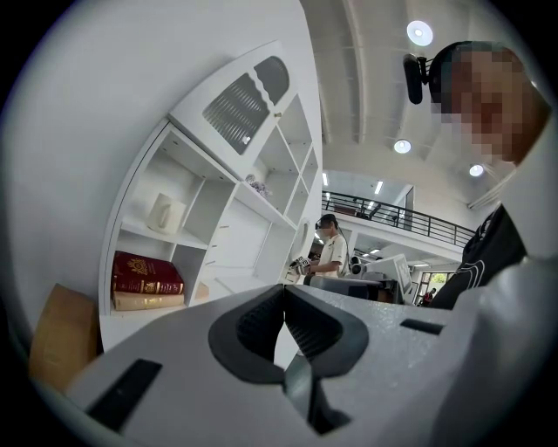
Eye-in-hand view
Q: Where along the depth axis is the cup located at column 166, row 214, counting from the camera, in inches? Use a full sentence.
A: The distance between the lens and the cup located at column 166, row 214 is 10.1 in.
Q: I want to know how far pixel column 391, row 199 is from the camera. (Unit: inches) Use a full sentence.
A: Pixel column 391, row 199 has a depth from the camera of 195.7 in.
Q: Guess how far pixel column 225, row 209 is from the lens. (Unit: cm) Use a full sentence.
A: Relative to the camera, pixel column 225, row 209 sits at a depth of 41.8 cm.
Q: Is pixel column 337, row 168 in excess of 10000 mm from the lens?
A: No
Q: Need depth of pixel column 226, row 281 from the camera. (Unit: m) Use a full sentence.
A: The distance between the lens and pixel column 226, row 281 is 0.736 m.
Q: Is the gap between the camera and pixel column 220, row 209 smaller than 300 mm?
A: No
